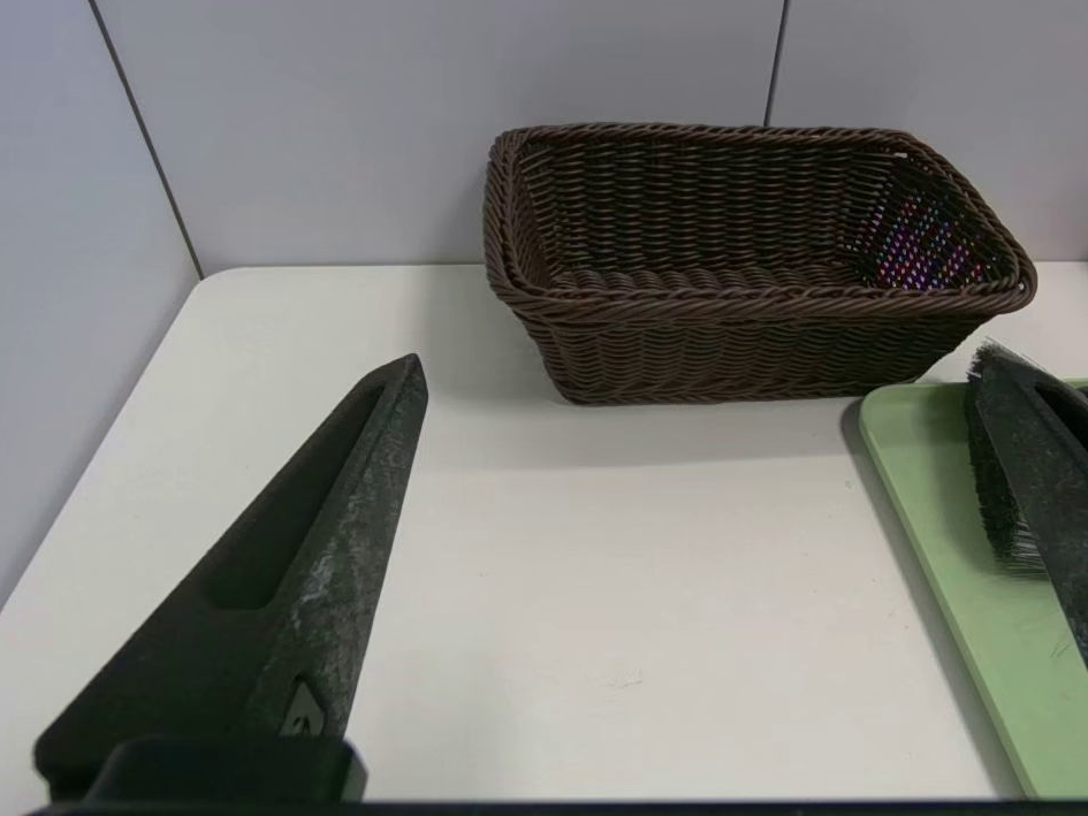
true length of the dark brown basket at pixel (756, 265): 0.296 m
